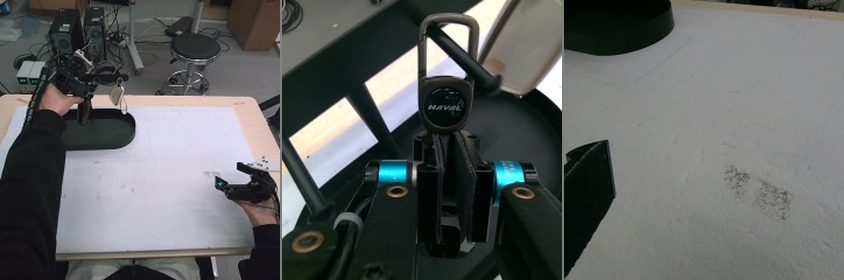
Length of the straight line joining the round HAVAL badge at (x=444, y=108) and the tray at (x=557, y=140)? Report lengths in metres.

0.216 m.

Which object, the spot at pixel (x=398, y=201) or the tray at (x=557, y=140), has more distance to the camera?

The tray at (x=557, y=140).

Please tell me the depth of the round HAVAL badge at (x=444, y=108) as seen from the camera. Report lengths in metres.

0.087 m.

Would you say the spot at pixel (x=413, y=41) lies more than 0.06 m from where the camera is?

Yes.

